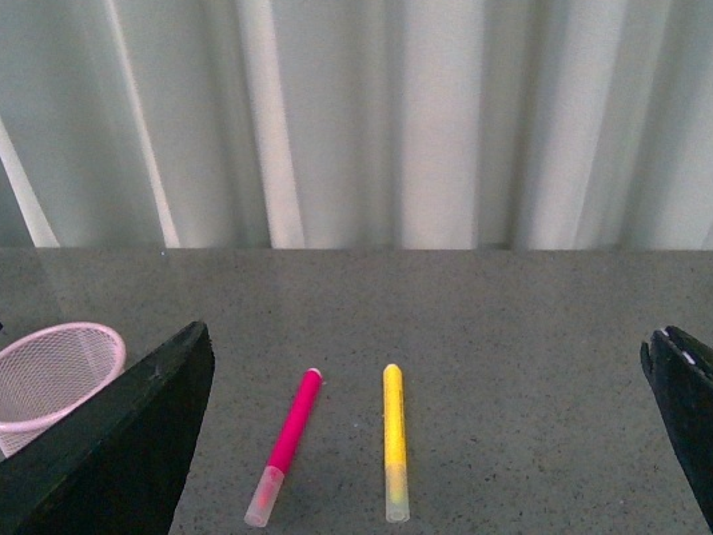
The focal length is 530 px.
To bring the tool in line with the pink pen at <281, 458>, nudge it left.
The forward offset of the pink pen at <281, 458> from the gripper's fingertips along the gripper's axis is 171 mm.
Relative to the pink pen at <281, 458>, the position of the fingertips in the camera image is higher.
